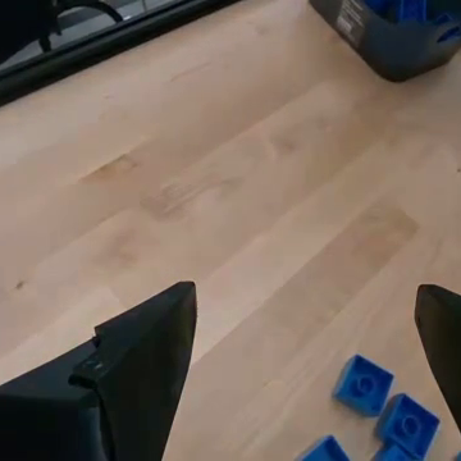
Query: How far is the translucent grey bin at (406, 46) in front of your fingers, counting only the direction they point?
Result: 15.5 inches
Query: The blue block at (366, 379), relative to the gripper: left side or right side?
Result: right
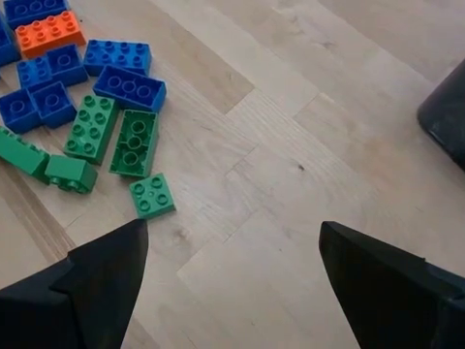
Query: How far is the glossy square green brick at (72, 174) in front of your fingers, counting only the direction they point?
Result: 6.1 inches
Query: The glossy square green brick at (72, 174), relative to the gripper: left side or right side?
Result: left
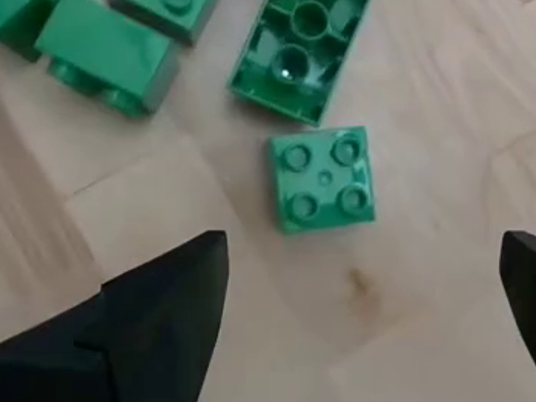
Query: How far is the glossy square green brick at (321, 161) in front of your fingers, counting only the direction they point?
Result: 2.2 inches
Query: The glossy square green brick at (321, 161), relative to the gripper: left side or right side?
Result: left
